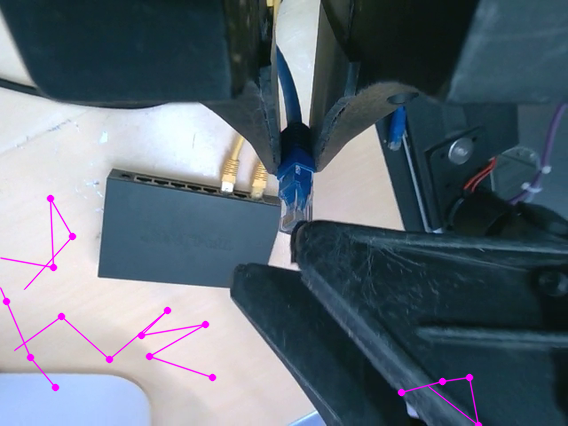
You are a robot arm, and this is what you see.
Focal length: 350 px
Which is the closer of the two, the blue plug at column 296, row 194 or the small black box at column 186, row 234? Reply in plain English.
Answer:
It's the blue plug.
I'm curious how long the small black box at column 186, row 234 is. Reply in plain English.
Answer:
15.5 cm or so.
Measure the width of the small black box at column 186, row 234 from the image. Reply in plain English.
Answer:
10.1 cm
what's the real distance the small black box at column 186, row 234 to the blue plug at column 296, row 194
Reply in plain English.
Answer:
Roughly 22.3 cm.
